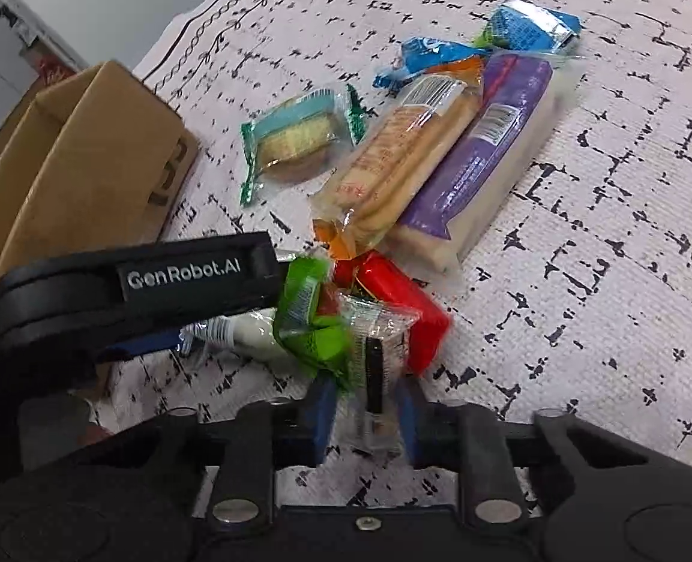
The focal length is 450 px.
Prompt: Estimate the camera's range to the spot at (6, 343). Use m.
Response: ~0.086 metres

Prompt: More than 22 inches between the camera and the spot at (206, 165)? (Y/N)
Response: N

